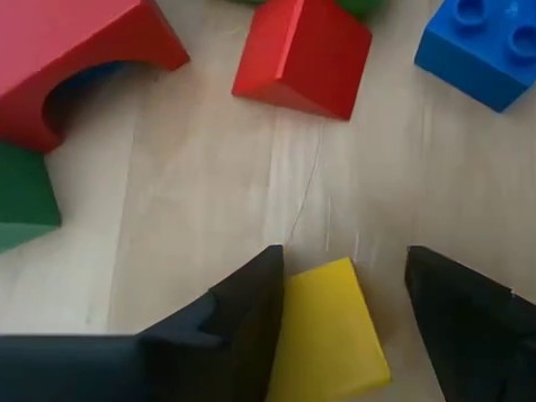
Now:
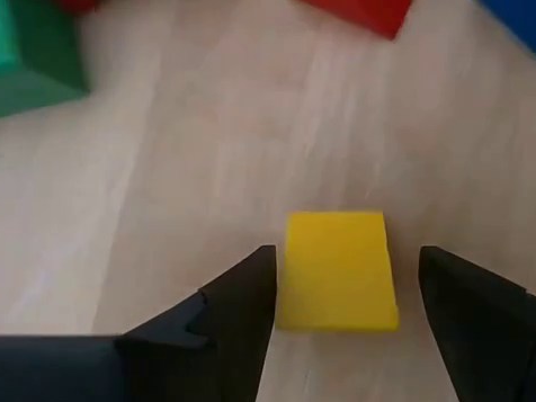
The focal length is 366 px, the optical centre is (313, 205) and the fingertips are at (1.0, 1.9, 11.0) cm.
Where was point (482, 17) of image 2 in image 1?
[434, 86]
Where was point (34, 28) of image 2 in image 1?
out of view
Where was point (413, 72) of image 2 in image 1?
[376, 148]
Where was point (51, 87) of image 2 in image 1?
[20, 228]
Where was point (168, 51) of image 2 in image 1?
[133, 170]
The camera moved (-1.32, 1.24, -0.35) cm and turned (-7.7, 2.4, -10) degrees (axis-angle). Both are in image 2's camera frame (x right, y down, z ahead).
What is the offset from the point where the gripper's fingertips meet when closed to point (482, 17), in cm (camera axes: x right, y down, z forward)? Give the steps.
In image 1: (434, 86)
Lens distortion: small
Corrected for the turn = (434, 86) rotated by (7.7, -2.4, 10) degrees = (447, 54)
Parallax in y = 54 - 17 = 37 px
Pixels from centre = 54 - 205 = -151 px
Depth = (focal length × move down - pixels from centre × move ahead) / parallax = (366 × 1.24 - (-151) × (-0.35)) / 37 = (453.84 - 52.85) / 37 = 400.99 / 37 = 10.8 cm
Right of the camera = (x - centre x) × depth / focal length = (482 - 313) × 10.8 / 366 = 5.0 cm
Down from the camera = (y - centre y) × depth / focal length = (17 - 205) × 10.8 / 366 = -5.5 cm
Offset = (right, down, depth) - fingertips = (5.0, -5.5, 10.8) - (1.0, 1.9, 11.0) = (4.0, -7.4, -0.2) cm
Between the fingers? no
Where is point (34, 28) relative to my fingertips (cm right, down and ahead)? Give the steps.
In image 1: out of view, so can't triangulate
Estimated depth ≈ 9.8 cm
Right of the camera = (x - centre x) × depth / focal length = (34 - 313) × 9.8 / 366 = -7.5 cm
Down from the camera = (y - centre y) × depth / focal length = (28 - 205) × 9.8 / 366 = -4.7 cm
Offset = (right, down, depth) - fingertips = (-7.5, -4.7, 9.8) - (1.0, 1.9, 11.0) = (-8.5, -6.6, -1.2) cm
Between the fingers? no
